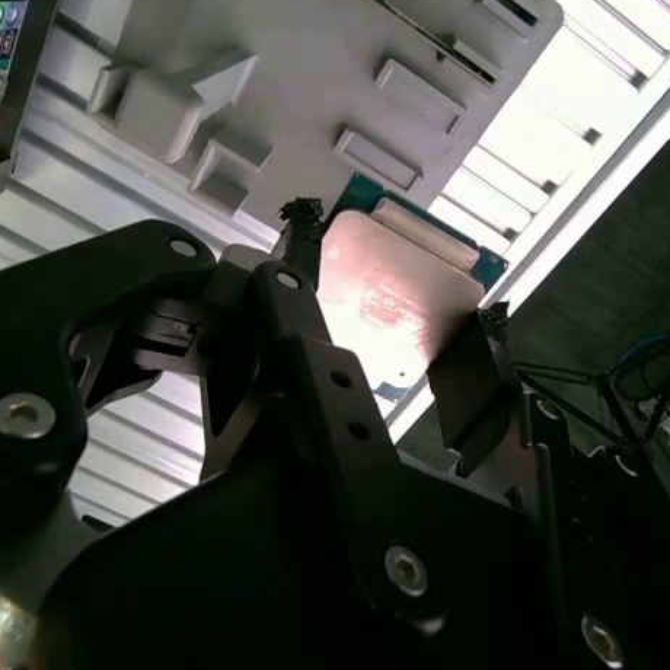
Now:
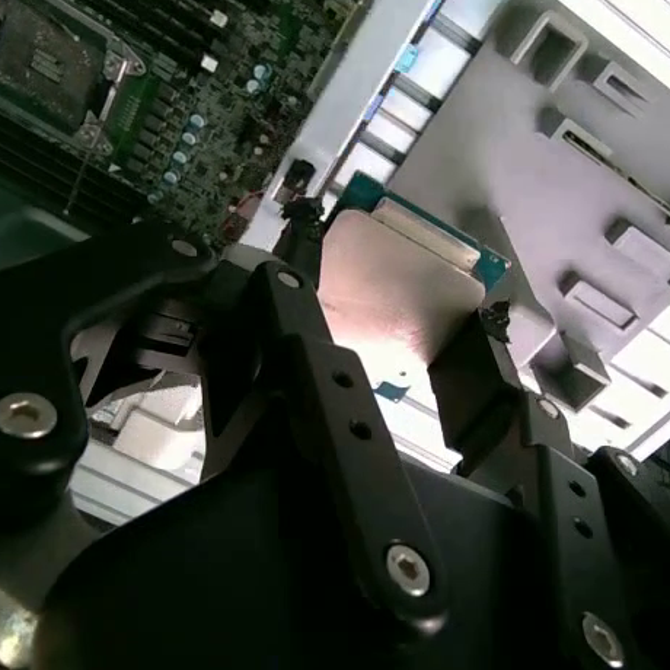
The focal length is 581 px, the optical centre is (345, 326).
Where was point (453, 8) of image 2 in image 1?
out of view
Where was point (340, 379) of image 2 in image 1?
on the gripper
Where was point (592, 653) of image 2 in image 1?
on the gripper
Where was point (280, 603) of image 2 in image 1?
on the gripper
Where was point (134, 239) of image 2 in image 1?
on the gripper
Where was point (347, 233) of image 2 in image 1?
moved
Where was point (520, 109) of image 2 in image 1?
out of view
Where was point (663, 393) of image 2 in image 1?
hidden
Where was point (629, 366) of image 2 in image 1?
hidden
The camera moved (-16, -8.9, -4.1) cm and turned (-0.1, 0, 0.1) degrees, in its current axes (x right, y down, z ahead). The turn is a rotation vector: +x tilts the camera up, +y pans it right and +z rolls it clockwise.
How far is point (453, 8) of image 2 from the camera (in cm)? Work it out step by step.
In image 1: out of view, so can't triangulate
Depth by eye ≈ 33.3 cm
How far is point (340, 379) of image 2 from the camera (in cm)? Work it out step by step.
In image 1: it moves with the camera, so can't triangulate
Depth by eye ≈ 8.8 cm
